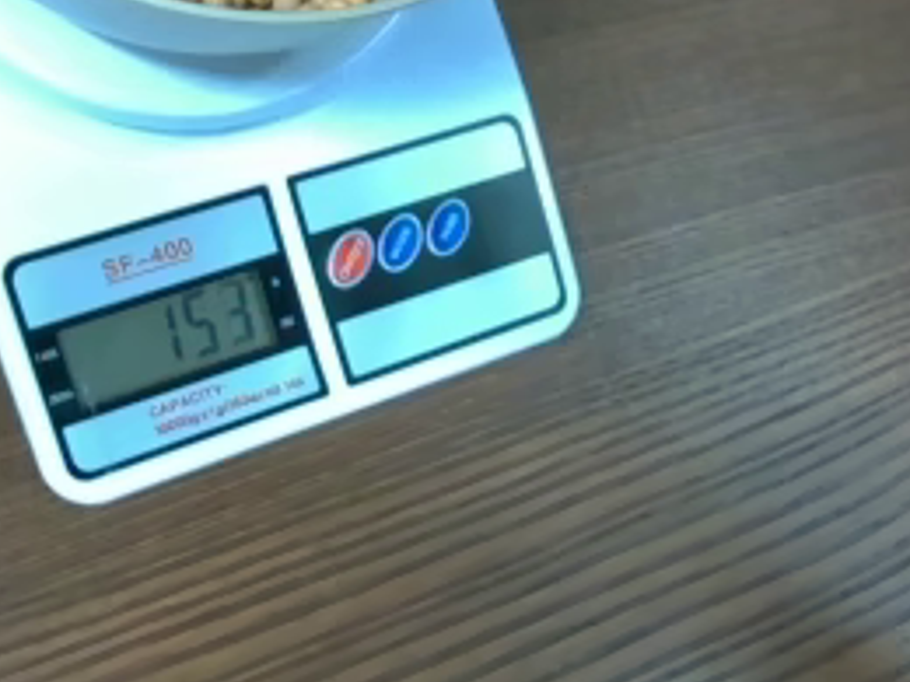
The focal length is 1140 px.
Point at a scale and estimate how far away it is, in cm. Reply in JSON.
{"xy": [260, 232], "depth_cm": 28.6}
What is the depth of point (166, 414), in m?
0.279
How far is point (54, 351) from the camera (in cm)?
27.1
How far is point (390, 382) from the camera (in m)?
0.298
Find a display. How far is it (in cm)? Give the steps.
Pixel: (176, 337)
Edges: (72, 372), (267, 307)
Size in the image = sqrt((267 - 72)^2 + (372 - 307)^2) = 206 px
True size ≈ 5.1 cm
Distance from the camera = focal length * true size / size in the image = 1140 * 5.1 / 206 = 28.2 cm
